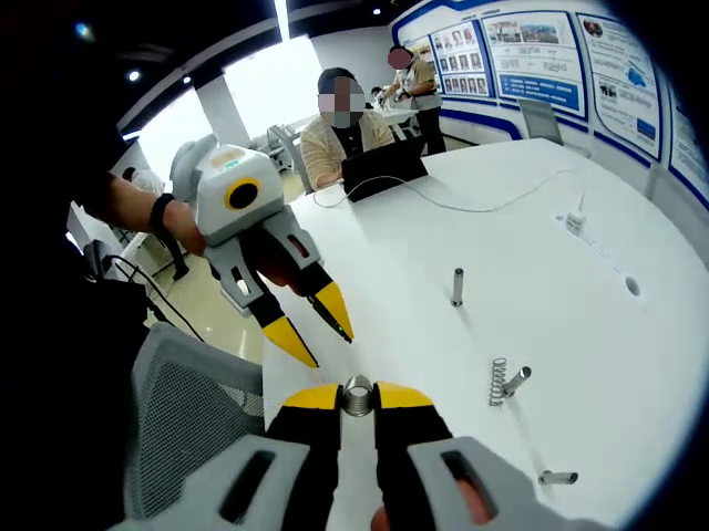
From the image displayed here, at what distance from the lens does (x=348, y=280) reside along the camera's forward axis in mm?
368

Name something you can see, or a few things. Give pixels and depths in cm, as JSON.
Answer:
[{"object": "laptop", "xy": [382, 166], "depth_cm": 52.0}]

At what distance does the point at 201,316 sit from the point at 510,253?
2.158 meters

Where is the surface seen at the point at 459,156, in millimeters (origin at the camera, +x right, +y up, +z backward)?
(322, 380, -634)

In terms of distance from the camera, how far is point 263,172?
0.456 ft

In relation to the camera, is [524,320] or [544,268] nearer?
[524,320]

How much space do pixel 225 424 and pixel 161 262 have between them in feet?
12.209

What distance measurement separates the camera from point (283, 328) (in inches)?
6.34

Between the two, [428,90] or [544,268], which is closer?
[544,268]

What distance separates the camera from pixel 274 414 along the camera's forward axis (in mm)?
235

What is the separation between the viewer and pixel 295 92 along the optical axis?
10.184 ft

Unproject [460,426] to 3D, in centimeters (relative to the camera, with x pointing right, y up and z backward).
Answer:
(10.0, -15.1, -17.9)

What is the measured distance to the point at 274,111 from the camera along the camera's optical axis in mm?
3244

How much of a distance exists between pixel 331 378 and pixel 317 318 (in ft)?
0.329

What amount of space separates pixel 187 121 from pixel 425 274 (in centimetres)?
483.1

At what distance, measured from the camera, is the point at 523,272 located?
280 millimetres

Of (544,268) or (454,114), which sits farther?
(454,114)

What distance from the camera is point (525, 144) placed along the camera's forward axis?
638mm
